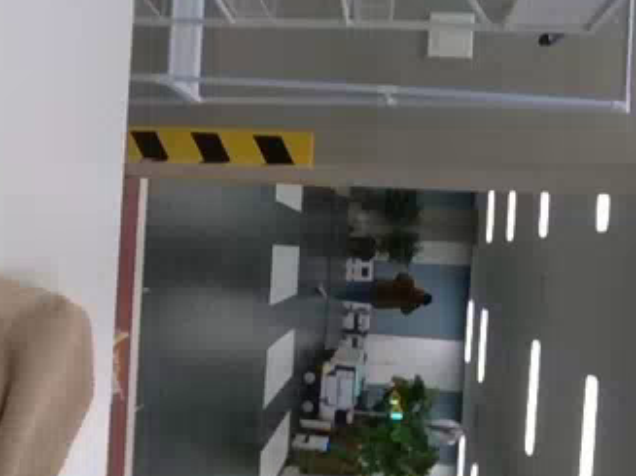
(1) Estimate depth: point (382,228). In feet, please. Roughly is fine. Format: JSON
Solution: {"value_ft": 37}
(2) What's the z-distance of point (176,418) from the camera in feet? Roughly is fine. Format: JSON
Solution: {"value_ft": 13}
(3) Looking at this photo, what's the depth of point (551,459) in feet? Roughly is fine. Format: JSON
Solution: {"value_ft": 24}
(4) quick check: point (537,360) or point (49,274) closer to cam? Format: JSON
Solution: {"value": "point (49,274)"}
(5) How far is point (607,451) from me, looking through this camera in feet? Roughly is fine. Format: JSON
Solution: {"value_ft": 19}
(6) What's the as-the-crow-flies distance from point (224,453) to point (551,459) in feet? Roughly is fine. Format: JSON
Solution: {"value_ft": 12}
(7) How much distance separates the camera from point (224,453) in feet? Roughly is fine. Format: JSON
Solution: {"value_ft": 17}
